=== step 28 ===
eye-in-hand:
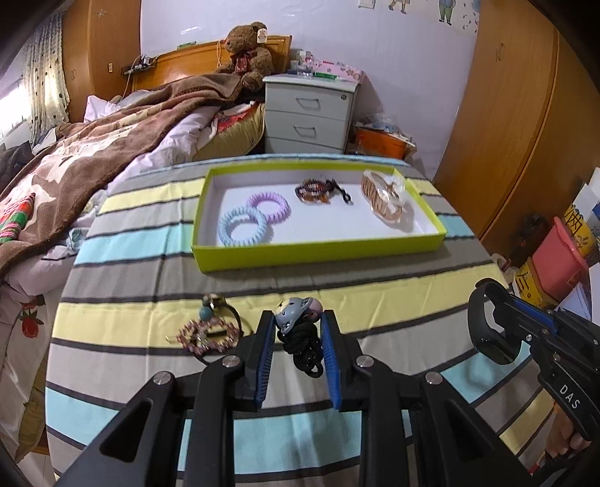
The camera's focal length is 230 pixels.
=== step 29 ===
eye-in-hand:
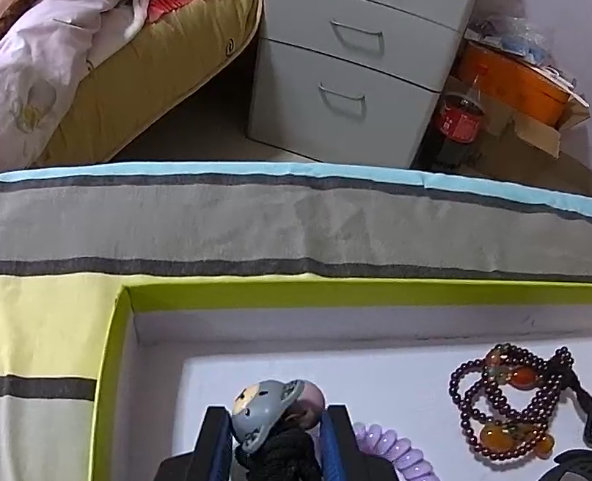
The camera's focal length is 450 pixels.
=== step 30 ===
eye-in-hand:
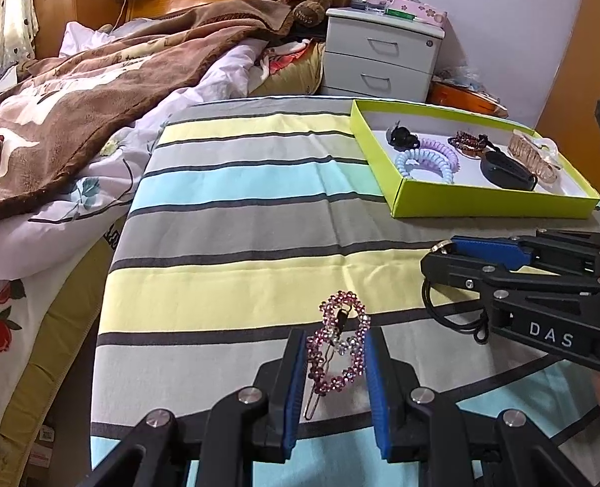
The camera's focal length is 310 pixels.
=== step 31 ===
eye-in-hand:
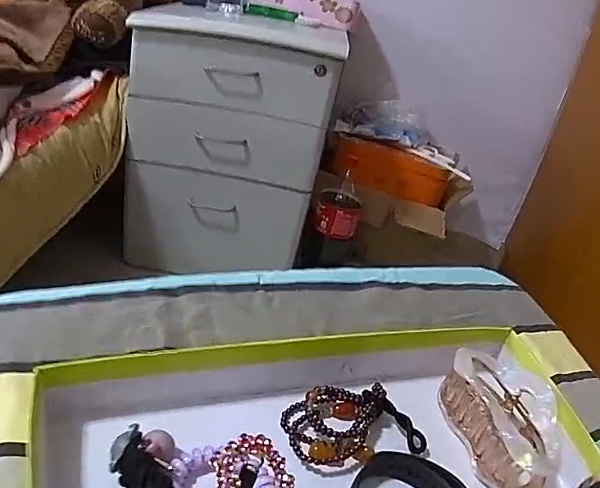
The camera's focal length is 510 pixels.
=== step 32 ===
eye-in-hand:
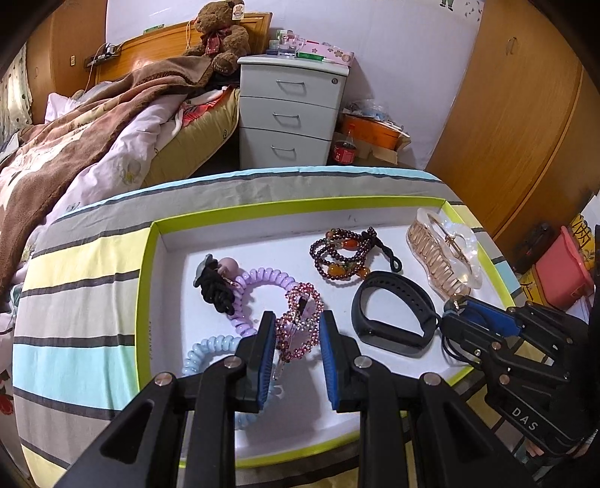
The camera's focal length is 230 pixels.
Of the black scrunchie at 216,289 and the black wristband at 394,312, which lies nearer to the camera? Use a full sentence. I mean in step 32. Comparing the black scrunchie at 216,289 and the black wristband at 394,312, the smaller distance from the camera belongs to the black scrunchie.
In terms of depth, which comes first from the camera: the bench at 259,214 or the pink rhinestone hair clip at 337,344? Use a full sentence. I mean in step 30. The bench at 259,214 and the pink rhinestone hair clip at 337,344 differ in depth, and the closer of them is the pink rhinestone hair clip.
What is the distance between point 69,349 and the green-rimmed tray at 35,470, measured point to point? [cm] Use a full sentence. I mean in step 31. The distance from point 69,349 to the green-rimmed tray at 35,470 is 9.6 cm.
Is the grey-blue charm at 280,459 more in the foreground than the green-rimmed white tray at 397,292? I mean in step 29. yes
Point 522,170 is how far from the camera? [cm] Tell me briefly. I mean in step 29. The depth at point 522,170 is 107.2 cm.
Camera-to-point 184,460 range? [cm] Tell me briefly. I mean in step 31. In camera coordinates, point 184,460 has a depth of 19.4 cm.
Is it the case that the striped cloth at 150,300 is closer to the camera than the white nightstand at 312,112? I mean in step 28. yes
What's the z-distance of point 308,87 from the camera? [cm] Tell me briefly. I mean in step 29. Point 308,87 sits 91.8 cm from the camera.
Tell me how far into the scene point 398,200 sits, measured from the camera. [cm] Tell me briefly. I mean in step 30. The distance between the lens and point 398,200 is 20.4 cm.
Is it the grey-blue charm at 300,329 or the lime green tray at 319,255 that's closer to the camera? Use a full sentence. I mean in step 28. Looking at the grey-blue charm at 300,329 and the lime green tray at 319,255, the camera sits closer to the grey-blue charm.
